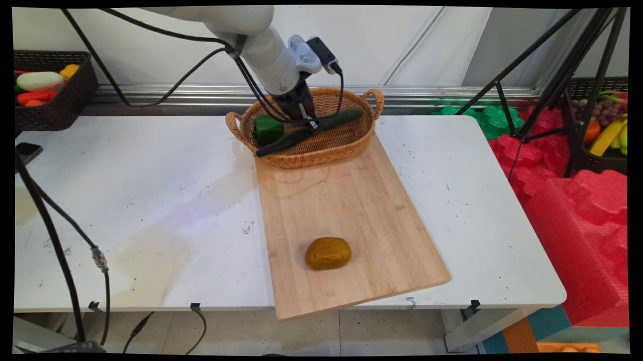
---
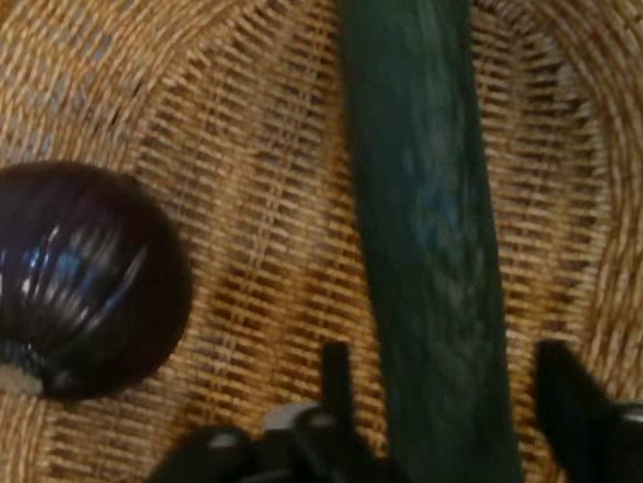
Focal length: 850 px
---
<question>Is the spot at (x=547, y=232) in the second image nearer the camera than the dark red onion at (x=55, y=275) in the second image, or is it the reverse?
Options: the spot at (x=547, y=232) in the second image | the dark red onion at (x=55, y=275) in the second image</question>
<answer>the dark red onion at (x=55, y=275) in the second image</answer>
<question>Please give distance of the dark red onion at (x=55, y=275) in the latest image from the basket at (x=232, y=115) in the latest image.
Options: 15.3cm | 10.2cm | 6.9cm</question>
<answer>10.2cm</answer>
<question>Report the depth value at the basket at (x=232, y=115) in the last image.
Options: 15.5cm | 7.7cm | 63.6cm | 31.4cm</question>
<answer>31.4cm</answer>
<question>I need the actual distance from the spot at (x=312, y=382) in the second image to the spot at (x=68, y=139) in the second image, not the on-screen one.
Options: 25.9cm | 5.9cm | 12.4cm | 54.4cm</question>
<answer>12.4cm</answer>
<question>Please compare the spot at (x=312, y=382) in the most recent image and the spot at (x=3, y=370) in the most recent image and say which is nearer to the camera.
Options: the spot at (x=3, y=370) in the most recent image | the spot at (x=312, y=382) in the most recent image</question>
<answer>the spot at (x=3, y=370) in the most recent image</answer>
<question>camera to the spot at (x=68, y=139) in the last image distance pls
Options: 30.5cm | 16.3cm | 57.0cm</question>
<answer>30.5cm</answer>
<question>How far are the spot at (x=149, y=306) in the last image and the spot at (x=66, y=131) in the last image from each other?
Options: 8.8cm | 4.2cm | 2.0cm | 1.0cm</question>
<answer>8.8cm</answer>
